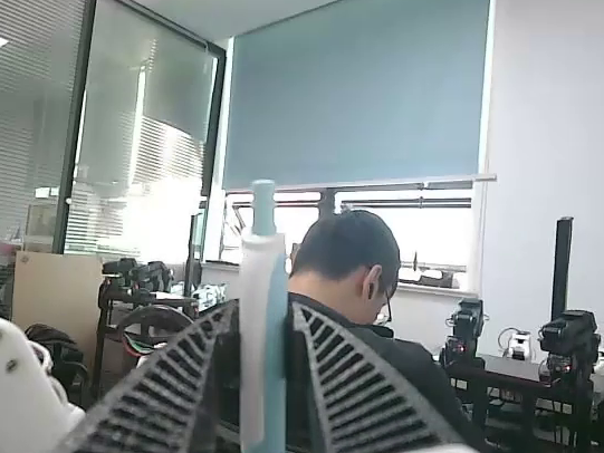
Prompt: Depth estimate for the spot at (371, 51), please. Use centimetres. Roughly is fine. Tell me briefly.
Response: Looking through the camera, the spot at (371, 51) is about 300 centimetres away.

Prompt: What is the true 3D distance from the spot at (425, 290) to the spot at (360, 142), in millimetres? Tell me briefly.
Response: distance from the spot at (425, 290) to the spot at (360, 142) is roughly 945 millimetres

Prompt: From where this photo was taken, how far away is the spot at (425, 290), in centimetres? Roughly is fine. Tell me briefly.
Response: The distance from the camera to the spot at (425, 290) is 269 centimetres.

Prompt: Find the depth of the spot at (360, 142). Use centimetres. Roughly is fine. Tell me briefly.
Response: From the viewpoint of this photo, the spot at (360, 142) is 299 centimetres away.

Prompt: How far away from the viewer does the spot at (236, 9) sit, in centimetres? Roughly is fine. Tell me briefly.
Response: From the viewpoint of this photo, the spot at (236, 9) is 337 centimetres away.

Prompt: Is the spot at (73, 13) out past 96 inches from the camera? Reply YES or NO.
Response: YES

